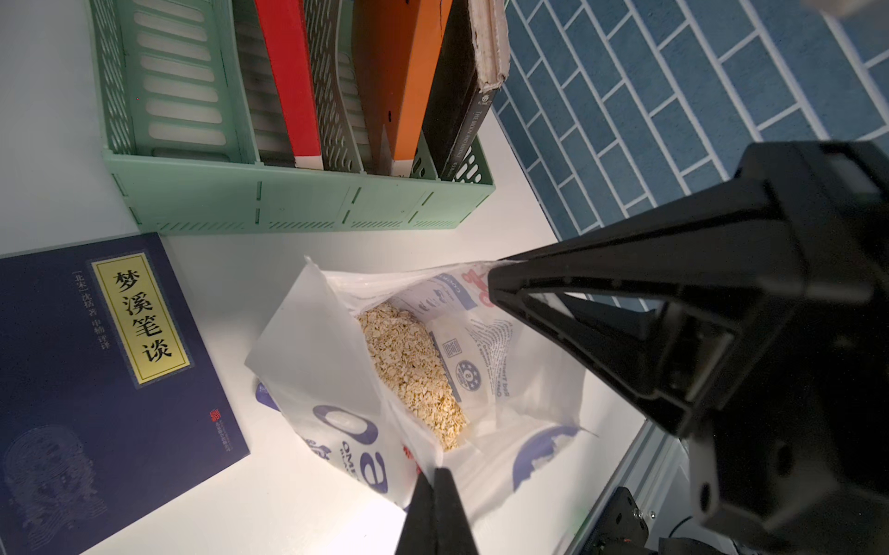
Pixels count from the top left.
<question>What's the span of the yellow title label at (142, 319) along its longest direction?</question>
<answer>Approx. 9.1cm.</answer>
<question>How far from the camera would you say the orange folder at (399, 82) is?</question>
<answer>Approx. 22.9cm.</answer>
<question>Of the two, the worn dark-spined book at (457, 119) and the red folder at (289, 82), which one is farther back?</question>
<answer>The worn dark-spined book.</answer>
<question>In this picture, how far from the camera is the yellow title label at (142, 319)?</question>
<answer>Approx. 23.3cm.</answer>
